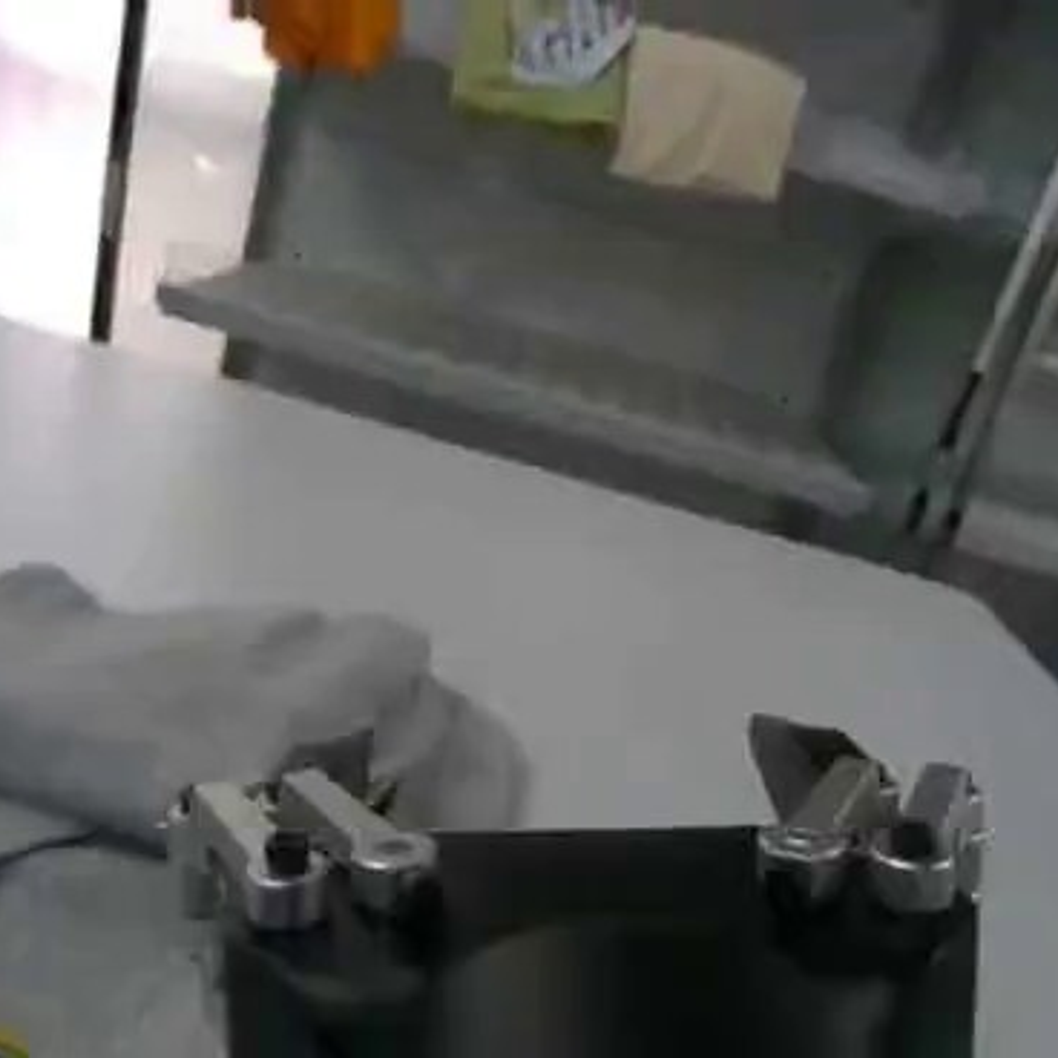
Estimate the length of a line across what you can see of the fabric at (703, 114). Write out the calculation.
True size: about 18.4 cm
Endpoints: (627, 100), (791, 132)
Apparent size = sqrt((791 - 627)^2 + (132 - 100)^2) = 167 px
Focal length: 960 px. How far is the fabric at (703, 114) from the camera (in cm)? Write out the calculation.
Depth = focal length * true size / apparent size = 960 * 18.4 / 167 = 105.8 cm
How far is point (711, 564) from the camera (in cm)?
56.2
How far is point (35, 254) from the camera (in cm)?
176.0
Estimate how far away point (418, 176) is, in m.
1.44
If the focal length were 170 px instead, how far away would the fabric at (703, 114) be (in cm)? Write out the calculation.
Depth = focal length * true size / apparent size = 170 * 18.4 / 167 = 18.7 cm
